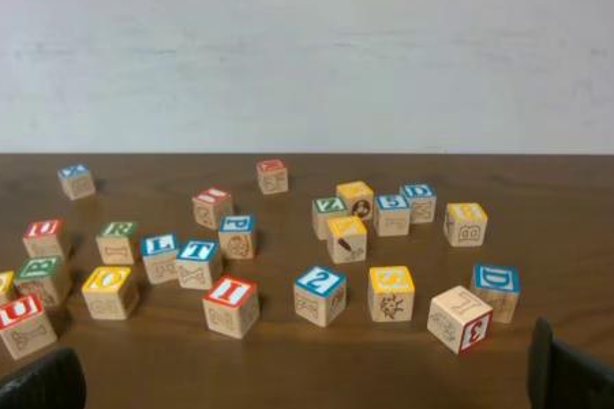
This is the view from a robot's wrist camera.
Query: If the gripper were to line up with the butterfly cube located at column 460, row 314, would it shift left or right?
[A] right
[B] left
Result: A
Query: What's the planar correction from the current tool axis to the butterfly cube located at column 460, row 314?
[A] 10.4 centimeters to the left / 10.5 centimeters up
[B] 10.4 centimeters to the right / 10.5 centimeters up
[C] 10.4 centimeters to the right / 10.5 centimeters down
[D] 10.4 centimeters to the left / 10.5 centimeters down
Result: C
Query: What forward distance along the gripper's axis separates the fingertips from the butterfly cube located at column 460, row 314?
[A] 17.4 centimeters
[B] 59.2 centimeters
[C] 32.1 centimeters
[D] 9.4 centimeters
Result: A
